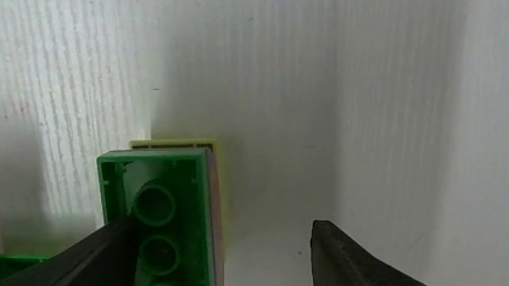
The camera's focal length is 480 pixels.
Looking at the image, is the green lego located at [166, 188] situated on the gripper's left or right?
left

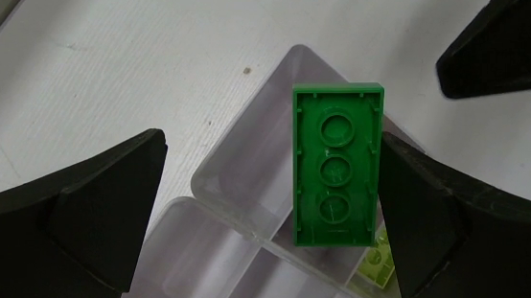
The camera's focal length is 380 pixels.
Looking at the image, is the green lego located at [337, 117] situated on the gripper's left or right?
right

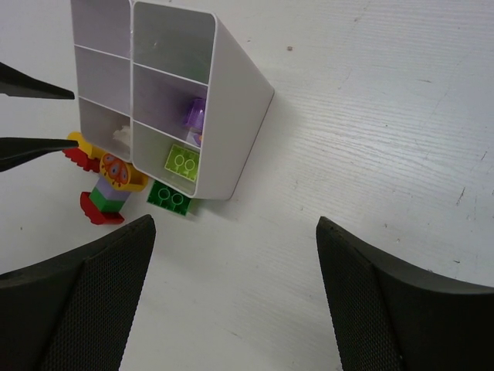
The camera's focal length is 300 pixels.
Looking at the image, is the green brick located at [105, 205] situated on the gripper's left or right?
left

